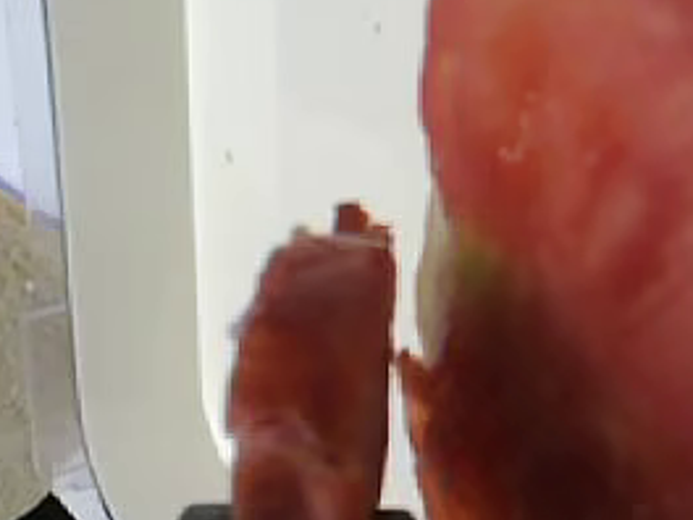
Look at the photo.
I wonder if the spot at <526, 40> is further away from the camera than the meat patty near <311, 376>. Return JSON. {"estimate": true}
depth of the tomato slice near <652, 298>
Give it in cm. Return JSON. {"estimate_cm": 12.0}
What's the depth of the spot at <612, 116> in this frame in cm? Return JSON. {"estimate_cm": 11.9}
